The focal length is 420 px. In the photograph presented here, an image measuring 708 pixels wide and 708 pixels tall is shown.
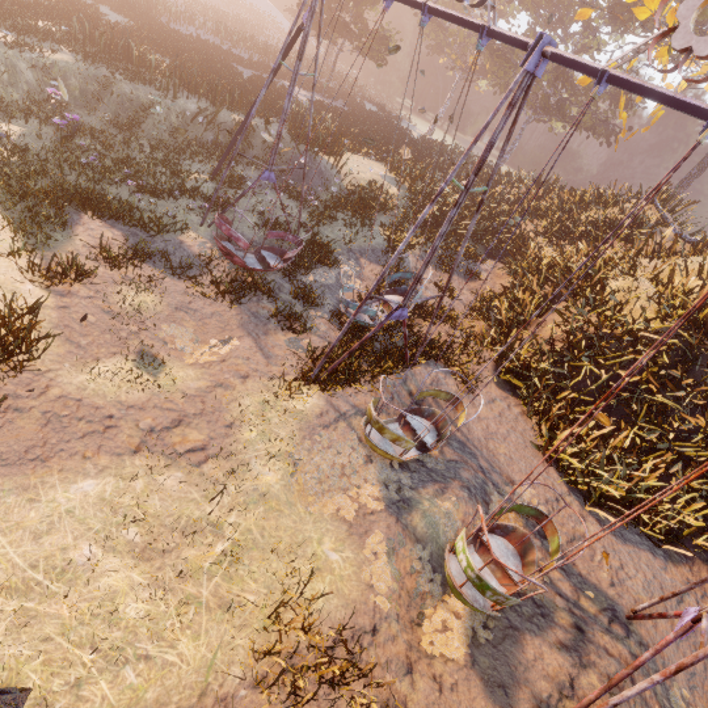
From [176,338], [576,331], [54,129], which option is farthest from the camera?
[54,129]

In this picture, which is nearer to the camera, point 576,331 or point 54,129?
point 576,331

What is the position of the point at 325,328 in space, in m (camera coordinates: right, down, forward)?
(-0.68, -0.62, 10.24)

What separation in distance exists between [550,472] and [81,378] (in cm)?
890

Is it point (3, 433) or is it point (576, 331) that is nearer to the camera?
point (3, 433)

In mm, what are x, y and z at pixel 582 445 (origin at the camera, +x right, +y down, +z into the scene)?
(5188, 2069, 9411)

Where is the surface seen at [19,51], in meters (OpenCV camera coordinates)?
(-10.19, -9.20, 13.01)

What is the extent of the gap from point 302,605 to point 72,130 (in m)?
13.8

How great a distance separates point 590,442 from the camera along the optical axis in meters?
9.71

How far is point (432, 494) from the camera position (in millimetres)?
7302

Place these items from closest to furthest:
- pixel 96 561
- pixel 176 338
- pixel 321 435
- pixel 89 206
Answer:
pixel 96 561
pixel 321 435
pixel 176 338
pixel 89 206

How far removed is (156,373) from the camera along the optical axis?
276 inches

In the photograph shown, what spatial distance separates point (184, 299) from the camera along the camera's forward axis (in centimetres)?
893

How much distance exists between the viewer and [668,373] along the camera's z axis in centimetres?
1000

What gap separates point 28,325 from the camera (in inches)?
244

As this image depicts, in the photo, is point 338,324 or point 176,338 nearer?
point 176,338

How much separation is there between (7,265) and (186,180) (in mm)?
6984

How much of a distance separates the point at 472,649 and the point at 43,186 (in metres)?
12.5

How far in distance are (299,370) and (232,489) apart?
2735mm

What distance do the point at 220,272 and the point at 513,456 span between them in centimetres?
789

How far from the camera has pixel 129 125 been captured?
1442cm

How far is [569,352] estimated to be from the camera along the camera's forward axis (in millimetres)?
11183

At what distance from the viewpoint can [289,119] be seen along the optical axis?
19951mm
